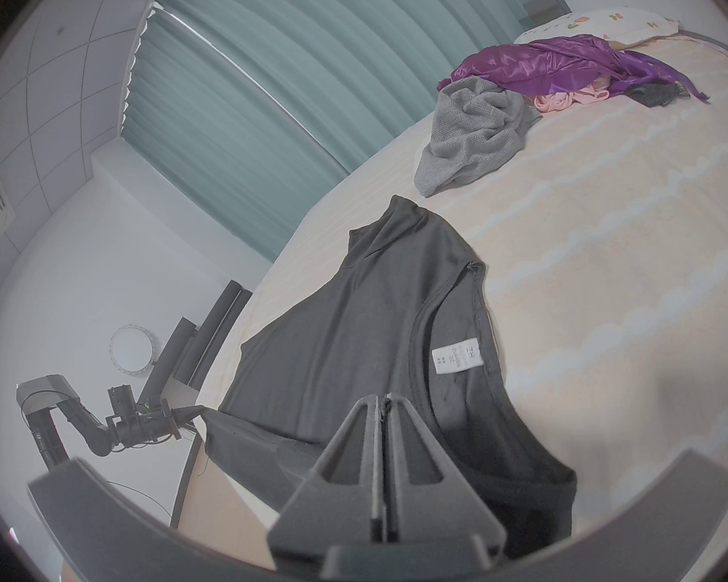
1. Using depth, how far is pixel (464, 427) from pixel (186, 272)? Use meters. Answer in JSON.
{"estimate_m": 2.73}
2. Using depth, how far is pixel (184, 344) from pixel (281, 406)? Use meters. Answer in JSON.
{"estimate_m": 2.30}
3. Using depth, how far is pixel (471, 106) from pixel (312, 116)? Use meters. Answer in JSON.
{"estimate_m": 1.52}
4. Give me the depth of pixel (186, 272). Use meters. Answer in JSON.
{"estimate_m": 2.00}
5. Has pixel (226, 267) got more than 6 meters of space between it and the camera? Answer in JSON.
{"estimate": false}
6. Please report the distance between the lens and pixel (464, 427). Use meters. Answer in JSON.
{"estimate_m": 0.11}
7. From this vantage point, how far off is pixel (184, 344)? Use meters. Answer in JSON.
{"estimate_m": 1.82}
